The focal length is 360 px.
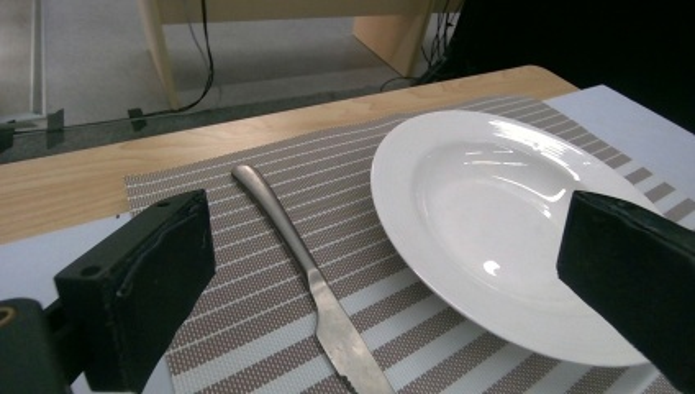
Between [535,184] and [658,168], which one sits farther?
[658,168]

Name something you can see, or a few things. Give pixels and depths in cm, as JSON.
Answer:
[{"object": "plate", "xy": [507, 222], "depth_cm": 26.8}, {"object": "knife", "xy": [312, 270], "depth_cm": 21.6}]

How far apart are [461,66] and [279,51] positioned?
1068 mm

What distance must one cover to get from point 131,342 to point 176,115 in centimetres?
160.2

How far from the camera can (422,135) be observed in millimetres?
282

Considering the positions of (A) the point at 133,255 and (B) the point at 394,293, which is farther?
(B) the point at 394,293

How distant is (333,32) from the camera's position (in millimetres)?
2300

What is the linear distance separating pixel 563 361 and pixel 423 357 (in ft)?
0.27

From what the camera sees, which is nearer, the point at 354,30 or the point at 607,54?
the point at 607,54

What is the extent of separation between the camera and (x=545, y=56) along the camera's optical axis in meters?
1.09

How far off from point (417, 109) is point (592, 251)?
1.135ft

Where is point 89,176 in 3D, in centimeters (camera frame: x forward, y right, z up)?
(26.5, -19.4, 1.5)

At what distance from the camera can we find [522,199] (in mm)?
288

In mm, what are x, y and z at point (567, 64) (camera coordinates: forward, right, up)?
(1028, 642, 385)

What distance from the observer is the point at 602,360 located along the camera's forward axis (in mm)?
170

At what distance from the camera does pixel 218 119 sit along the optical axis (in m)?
1.50

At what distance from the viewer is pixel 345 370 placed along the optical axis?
0.18 metres

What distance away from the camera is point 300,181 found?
274 mm
